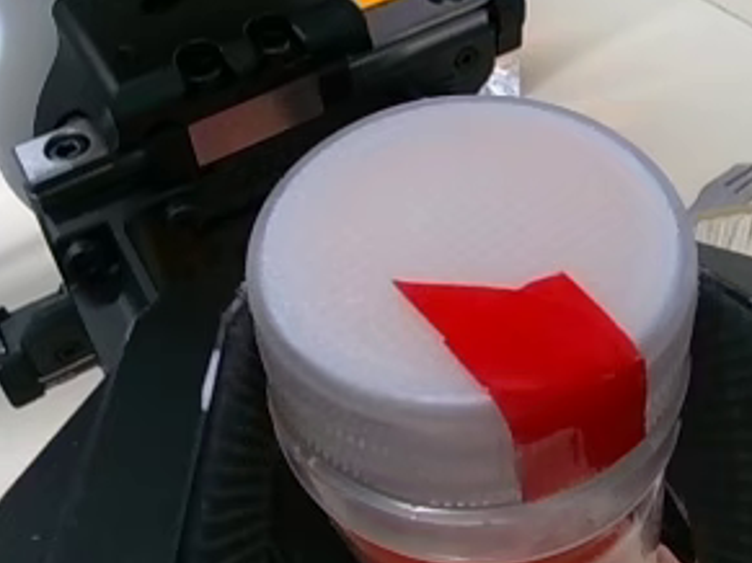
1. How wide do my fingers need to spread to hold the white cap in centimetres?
3.2 cm
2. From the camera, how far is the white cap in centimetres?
7.8 cm
